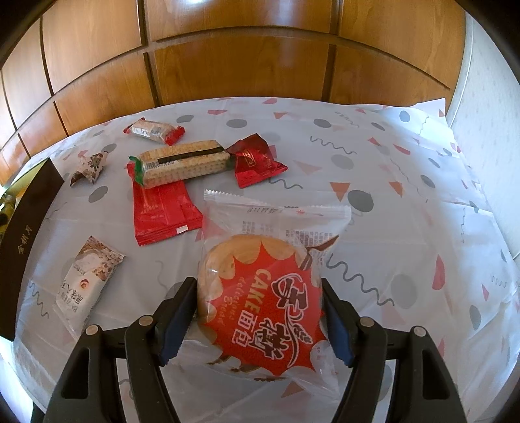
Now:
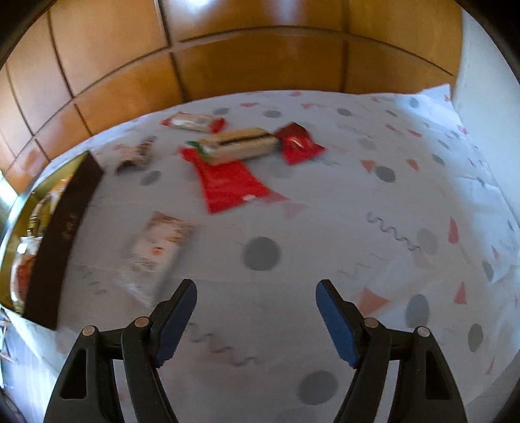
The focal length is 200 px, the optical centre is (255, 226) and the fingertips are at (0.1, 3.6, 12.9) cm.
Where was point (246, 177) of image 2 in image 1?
[183, 204]
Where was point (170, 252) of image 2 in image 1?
[94, 287]
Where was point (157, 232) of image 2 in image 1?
[87, 262]
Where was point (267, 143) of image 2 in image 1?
[217, 160]
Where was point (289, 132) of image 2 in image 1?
[244, 148]
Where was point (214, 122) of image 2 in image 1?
[172, 132]
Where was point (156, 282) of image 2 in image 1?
[80, 318]
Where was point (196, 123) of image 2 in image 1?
[152, 132]
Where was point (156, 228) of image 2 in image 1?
[87, 257]
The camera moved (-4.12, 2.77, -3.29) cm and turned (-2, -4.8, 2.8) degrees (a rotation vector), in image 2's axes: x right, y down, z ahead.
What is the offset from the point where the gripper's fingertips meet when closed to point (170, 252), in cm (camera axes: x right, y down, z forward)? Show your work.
Match in image 1: (94, 287)
Lens distortion: too large to triangulate
Estimated depth ≈ 16.0 cm
Right of the camera ≈ -7.4 cm
Down from the camera ≈ 2.2 cm
Offset = (right, down, depth) - fingertips = (-7.4, 2.2, 16.0) - (0.1, 3.6, 12.9) = (-7.5, -1.4, 3.1) cm
Is that point where the fingertips would close? no
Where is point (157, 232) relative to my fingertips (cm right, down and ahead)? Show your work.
Match in image 1: (87, 262)
Lens distortion: too large to triangulate
Estimated depth ≈ 16.9 cm
Right of the camera ≈ -9.0 cm
Down from the camera ≈ 0.5 cm
Offset = (right, down, depth) - fingertips = (-9.0, 0.5, 16.9) - (0.1, 3.6, 12.9) = (-9.1, -3.1, 4.0) cm
Is that point where the fingertips would close? no
